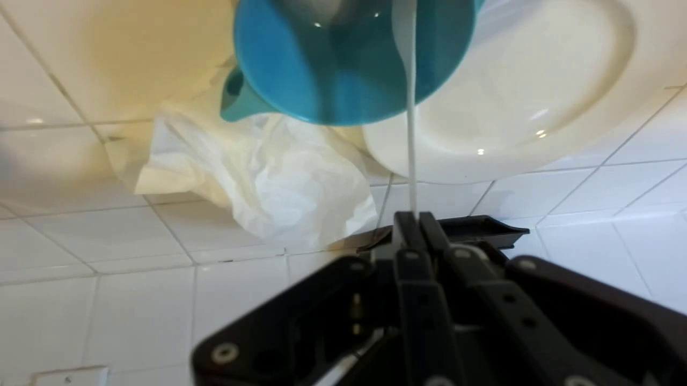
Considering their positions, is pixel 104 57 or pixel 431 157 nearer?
pixel 104 57

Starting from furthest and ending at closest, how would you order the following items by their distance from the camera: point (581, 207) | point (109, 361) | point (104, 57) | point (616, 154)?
point (581, 207)
point (109, 361)
point (616, 154)
point (104, 57)

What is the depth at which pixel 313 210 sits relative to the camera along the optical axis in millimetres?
326

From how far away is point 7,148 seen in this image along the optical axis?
28.0 cm

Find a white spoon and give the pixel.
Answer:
(412,145)

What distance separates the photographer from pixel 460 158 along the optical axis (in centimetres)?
33.0

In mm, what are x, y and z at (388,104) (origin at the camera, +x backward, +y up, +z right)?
(-201, 45, 22)

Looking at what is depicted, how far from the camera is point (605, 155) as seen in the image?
40.2 centimetres

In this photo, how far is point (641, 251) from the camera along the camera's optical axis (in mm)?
535

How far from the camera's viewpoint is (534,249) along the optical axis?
52.5cm

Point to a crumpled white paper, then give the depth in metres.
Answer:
[301, 187], 0.312 metres

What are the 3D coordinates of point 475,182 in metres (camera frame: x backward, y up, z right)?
(-0.364, 0.011, 0.120)

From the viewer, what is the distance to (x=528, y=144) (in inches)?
13.00

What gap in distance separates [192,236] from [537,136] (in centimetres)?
35.6

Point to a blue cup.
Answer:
[343, 101]

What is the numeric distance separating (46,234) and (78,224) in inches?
1.40

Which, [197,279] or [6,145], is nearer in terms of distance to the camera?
[6,145]

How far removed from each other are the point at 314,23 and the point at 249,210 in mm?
139

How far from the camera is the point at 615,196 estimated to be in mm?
496

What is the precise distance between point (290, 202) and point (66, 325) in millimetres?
343
